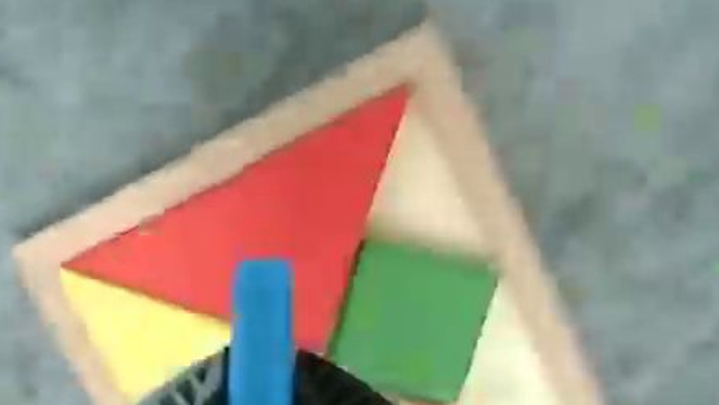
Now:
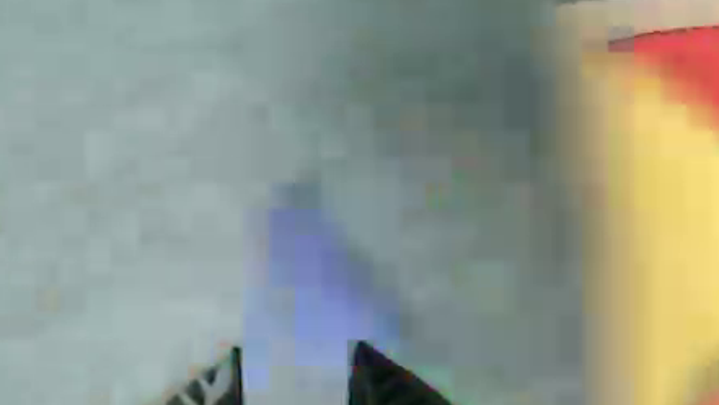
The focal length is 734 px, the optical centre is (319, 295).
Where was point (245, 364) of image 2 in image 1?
out of view
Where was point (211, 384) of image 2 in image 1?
on the gripper
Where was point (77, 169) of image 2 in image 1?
out of view
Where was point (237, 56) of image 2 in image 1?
out of view
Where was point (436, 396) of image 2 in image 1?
on the gripper
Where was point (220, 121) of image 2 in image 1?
out of view
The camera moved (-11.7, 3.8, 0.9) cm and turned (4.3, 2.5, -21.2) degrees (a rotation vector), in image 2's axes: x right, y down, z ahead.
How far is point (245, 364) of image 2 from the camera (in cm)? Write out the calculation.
In image 1: out of view, so can't triangulate
Depth ≈ 19.7 cm
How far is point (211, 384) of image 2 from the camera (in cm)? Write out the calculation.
In image 1: it moves with the camera, so can't triangulate
Depth ≈ 11.4 cm
